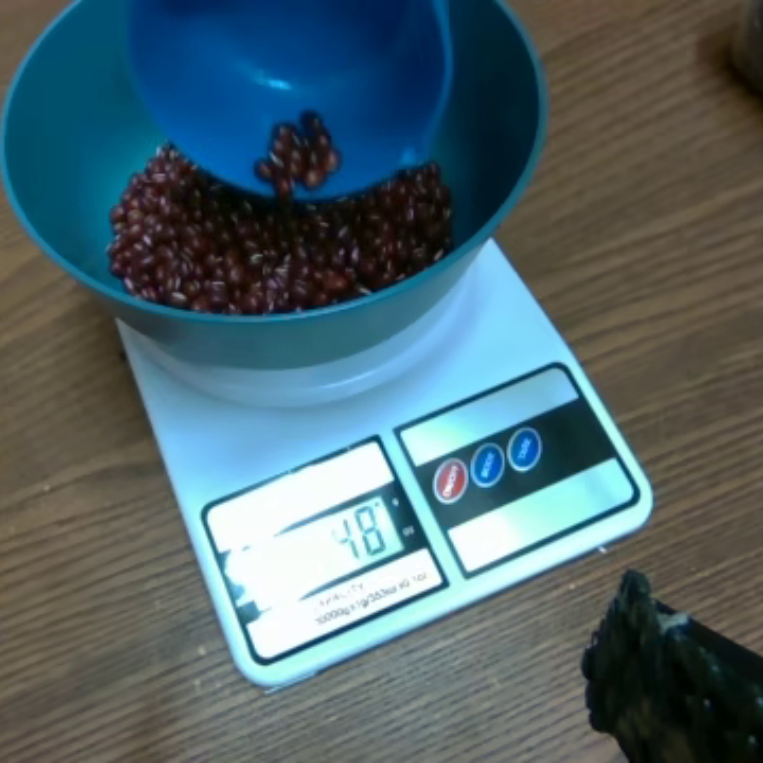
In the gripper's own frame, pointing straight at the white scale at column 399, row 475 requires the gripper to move down.
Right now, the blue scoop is 7.2 in from the gripper tips.
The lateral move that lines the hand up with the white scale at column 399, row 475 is 1.6 in right.
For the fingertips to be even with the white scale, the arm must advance 5.1 in.
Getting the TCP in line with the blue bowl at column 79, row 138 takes 2.9 in left and 1.7 in up.
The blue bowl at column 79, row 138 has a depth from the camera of 9.8 in.
